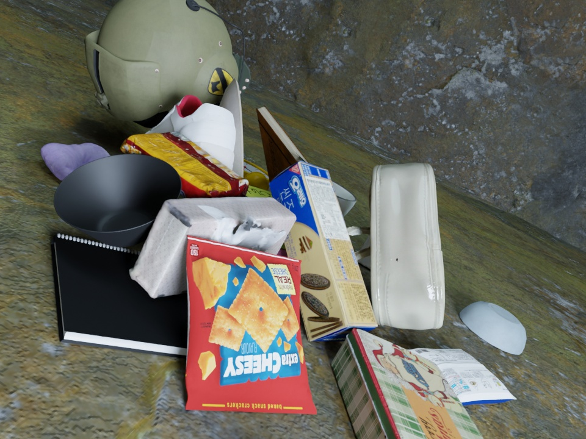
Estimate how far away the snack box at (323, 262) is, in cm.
64.8
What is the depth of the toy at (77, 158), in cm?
73.2
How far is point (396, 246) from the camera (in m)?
0.693
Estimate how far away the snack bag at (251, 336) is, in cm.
49.0
